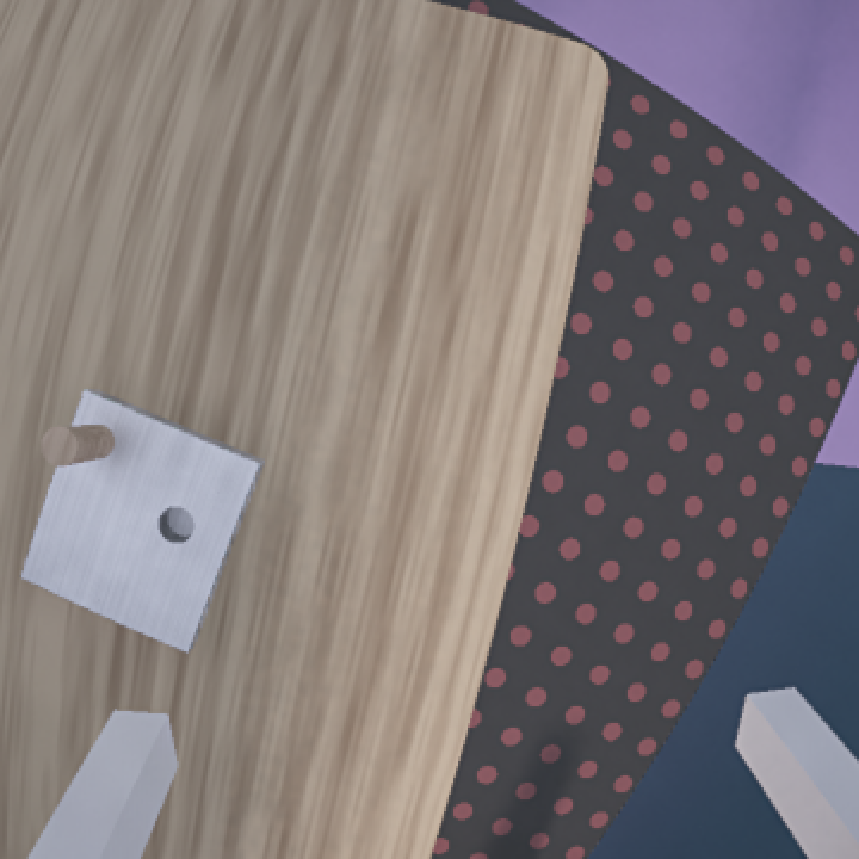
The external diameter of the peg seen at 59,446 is 12 millimetres.
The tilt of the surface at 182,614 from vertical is 90 deg.
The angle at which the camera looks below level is 83 deg.
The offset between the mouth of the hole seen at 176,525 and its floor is 15 millimetres.
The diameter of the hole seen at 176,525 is 13 millimetres.
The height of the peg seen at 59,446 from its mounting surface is 40 millimetres.
